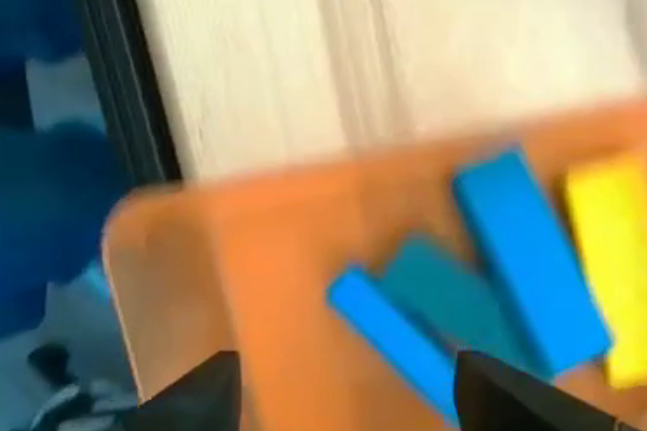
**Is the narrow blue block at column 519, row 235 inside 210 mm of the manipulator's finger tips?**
yes

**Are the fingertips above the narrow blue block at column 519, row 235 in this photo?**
no

